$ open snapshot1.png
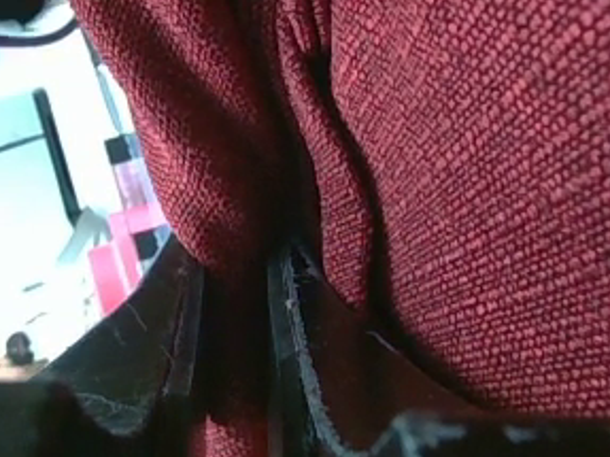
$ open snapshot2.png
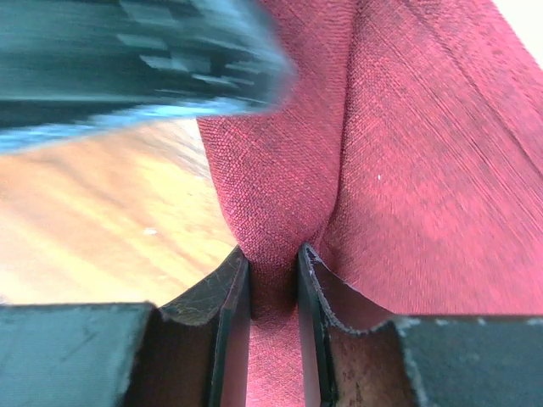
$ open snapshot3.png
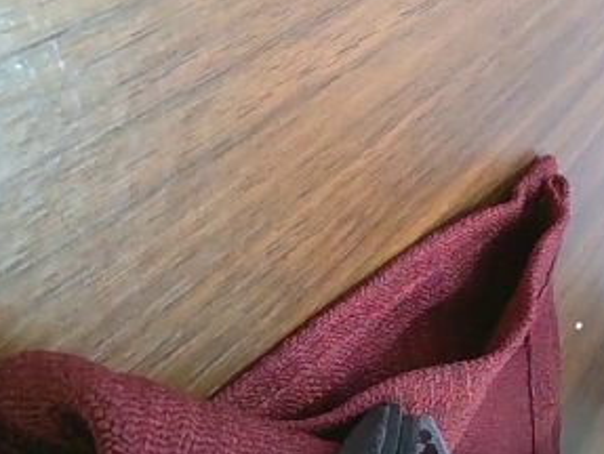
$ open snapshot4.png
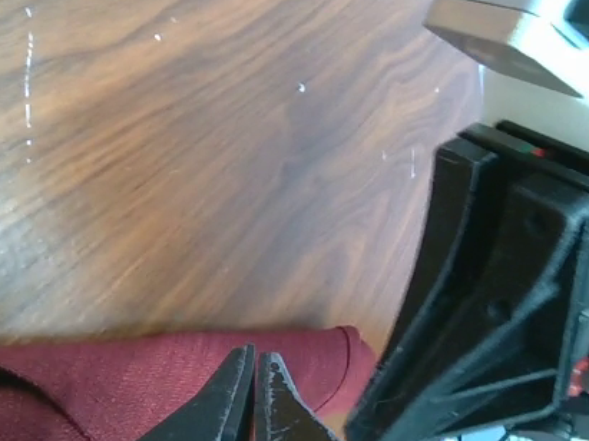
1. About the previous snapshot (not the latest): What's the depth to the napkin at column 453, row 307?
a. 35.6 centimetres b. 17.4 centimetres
b
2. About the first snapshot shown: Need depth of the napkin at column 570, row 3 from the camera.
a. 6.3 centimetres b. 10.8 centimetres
a
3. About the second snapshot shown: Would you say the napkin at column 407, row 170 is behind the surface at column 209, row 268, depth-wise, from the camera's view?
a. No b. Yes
a
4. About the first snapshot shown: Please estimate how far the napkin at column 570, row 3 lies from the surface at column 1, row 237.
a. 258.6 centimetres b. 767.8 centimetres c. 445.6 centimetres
a
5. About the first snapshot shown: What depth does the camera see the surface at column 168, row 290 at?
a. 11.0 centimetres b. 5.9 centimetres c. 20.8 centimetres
a
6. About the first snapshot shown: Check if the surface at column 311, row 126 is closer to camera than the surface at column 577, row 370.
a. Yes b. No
b
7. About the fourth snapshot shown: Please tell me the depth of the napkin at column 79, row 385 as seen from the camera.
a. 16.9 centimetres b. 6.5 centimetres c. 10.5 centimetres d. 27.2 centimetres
a
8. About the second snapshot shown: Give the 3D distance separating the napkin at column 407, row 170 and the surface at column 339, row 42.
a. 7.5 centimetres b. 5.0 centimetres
b
